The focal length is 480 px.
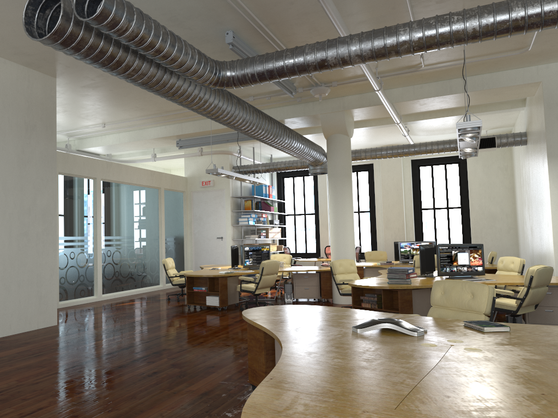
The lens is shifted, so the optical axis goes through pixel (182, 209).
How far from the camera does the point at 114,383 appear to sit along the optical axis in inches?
194

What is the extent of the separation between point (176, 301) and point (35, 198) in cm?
460

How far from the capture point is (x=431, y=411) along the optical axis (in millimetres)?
1966

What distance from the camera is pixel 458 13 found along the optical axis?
4811 mm

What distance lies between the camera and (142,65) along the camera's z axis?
18.0ft

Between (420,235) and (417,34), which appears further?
(420,235)

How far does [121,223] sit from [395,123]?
7.18 metres

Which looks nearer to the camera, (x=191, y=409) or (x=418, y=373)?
(x=418, y=373)

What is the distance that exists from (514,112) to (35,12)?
12.1 metres

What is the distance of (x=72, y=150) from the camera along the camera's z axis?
13.9 metres

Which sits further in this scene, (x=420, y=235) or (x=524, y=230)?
(x=420, y=235)

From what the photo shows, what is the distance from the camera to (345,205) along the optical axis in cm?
1050

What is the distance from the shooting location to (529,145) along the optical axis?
10633mm

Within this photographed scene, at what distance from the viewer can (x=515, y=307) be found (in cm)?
653

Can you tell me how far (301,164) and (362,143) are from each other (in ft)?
9.14

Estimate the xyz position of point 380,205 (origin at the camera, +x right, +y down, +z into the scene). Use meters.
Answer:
(6.69, -0.12, 16.31)

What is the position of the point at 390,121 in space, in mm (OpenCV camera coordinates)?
(5301, -2229, 12318)

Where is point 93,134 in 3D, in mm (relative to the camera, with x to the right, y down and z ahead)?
(-2488, -2079, 13507)

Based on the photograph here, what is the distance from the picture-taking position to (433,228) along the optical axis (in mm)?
22171

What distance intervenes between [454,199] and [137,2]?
2070cm

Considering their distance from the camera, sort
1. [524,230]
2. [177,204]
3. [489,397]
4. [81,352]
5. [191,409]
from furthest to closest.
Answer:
[177,204]
[524,230]
[81,352]
[191,409]
[489,397]

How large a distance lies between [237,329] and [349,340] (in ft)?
14.9

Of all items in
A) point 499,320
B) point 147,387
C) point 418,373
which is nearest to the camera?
point 418,373
